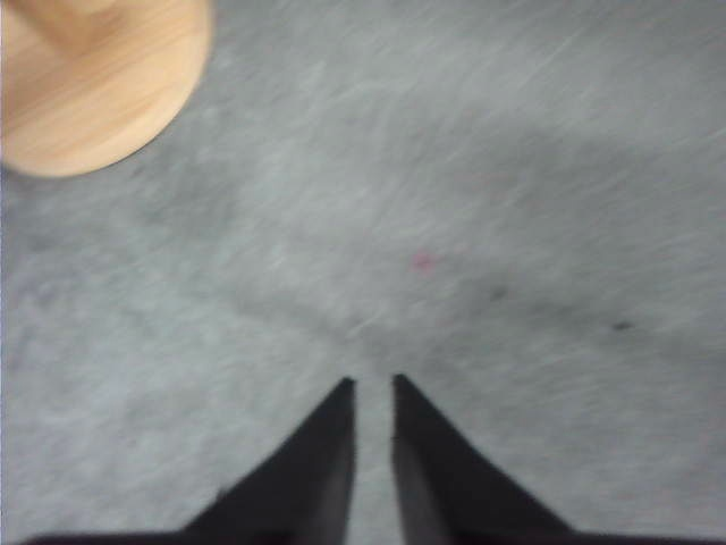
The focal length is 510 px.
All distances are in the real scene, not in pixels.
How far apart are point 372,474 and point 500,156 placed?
6.20 inches

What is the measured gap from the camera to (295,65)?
275 mm

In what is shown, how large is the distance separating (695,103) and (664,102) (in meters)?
0.01

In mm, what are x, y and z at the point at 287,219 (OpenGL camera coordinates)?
(-42, 26, -255)

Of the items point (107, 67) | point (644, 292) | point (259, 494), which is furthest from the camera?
point (107, 67)

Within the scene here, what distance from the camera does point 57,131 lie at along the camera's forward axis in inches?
10.70

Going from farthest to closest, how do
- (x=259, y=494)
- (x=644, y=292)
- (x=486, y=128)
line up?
(x=486, y=128) → (x=644, y=292) → (x=259, y=494)

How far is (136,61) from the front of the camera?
0.898 ft

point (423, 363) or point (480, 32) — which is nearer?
point (423, 363)

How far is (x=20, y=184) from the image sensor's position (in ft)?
0.93

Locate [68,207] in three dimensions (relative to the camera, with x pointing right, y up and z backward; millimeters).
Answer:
(-162, 34, -274)

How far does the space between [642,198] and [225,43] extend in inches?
9.00

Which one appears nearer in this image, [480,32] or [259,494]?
[259,494]

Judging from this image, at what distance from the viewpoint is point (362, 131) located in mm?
260

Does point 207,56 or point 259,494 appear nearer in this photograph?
point 259,494

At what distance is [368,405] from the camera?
229 millimetres

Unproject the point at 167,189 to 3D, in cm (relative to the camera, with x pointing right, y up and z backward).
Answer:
(-10.7, 4.3, -26.9)

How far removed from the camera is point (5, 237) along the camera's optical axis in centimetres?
27.5

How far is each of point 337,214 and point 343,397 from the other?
0.15 m

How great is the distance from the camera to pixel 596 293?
22.7cm

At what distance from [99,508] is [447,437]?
212mm

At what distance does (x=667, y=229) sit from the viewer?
0.23 meters

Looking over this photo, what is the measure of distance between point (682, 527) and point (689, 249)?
11.4 centimetres
